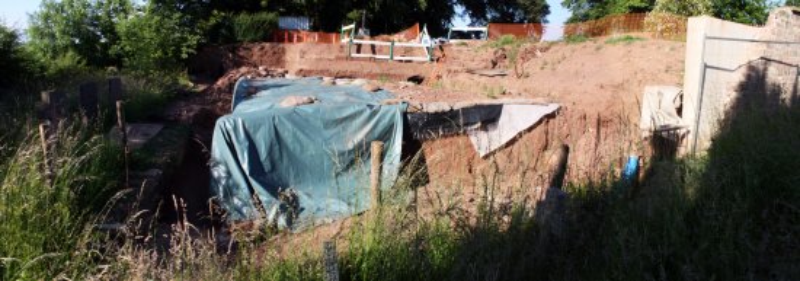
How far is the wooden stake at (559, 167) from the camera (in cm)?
583.6
